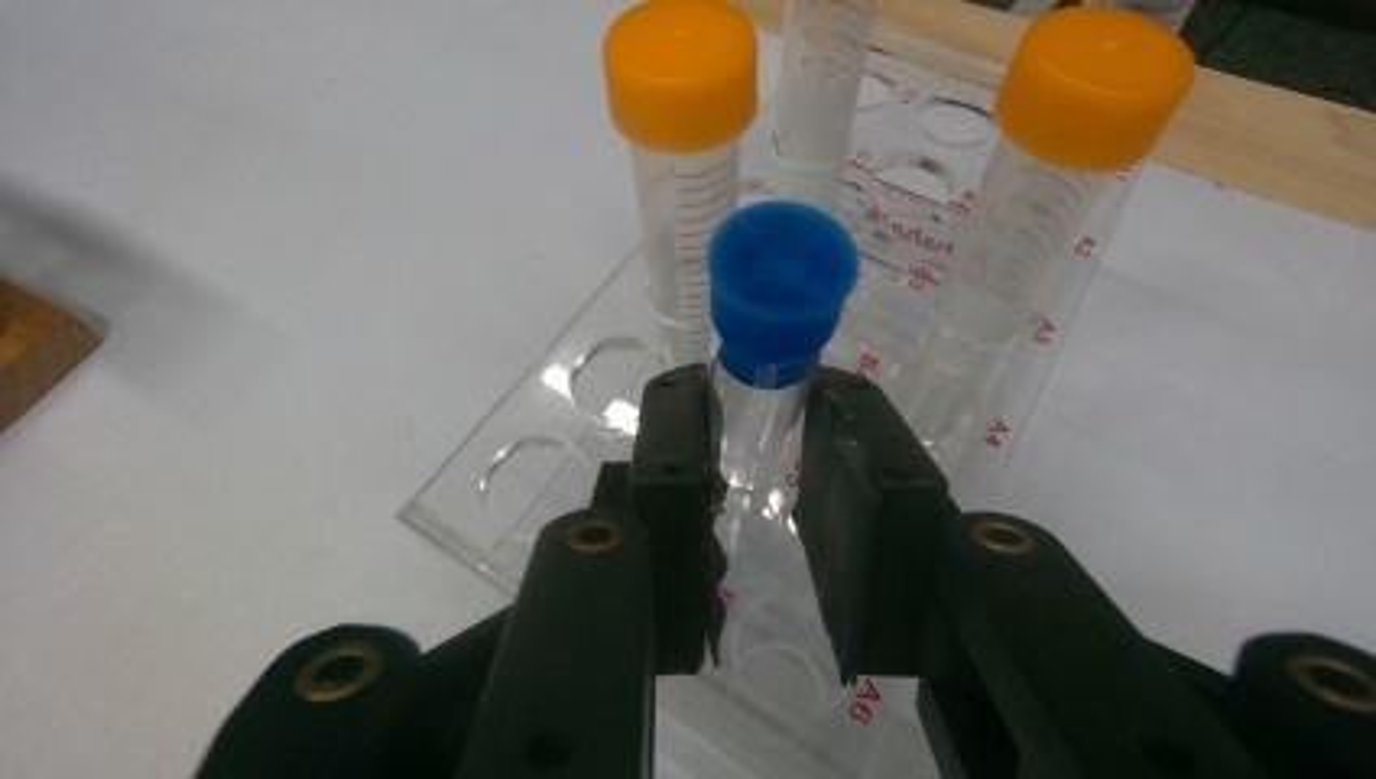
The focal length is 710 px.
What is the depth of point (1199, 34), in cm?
126.4
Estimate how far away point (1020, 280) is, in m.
0.115
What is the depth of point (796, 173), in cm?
15.1
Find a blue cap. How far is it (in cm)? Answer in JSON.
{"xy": [780, 254], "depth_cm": 7.4}
